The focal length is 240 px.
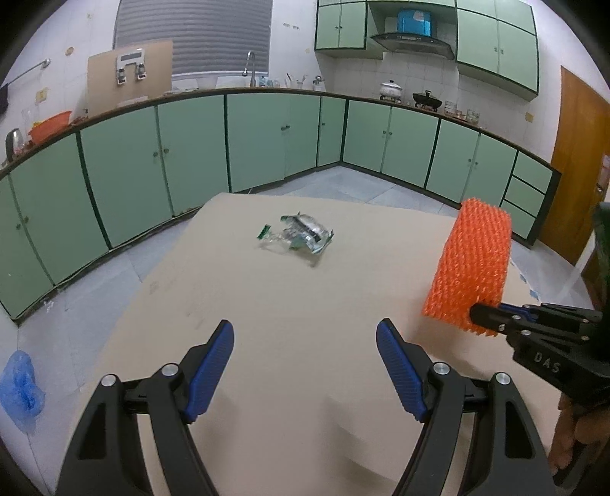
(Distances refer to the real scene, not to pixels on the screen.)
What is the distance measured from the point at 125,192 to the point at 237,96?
0.844 meters

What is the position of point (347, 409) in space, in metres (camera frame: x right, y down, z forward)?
(0.030, 0.110, 0.145)

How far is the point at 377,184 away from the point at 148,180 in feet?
5.854

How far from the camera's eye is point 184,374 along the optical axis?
7.1 centimetres

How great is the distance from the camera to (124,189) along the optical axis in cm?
89.4

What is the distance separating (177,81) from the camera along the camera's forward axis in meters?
1.138

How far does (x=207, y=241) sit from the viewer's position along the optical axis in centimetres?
29.7

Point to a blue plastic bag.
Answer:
(21, 389)

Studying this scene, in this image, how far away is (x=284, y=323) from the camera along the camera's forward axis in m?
0.205

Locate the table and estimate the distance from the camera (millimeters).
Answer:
(286, 305), 222 millimeters

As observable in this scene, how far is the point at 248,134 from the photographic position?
1.329m

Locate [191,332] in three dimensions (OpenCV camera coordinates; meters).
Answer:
(-0.104, 0.066, 0.188)

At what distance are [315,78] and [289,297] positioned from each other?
107.20 inches

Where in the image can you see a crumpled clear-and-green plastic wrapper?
(305, 237)

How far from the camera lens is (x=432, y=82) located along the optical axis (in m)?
1.607

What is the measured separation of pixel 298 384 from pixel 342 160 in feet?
7.962

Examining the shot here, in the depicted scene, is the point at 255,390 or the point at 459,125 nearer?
the point at 255,390

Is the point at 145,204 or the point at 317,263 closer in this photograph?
the point at 317,263

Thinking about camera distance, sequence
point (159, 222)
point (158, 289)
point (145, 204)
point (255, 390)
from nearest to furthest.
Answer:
point (255, 390)
point (158, 289)
point (145, 204)
point (159, 222)

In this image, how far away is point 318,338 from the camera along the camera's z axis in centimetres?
19.4
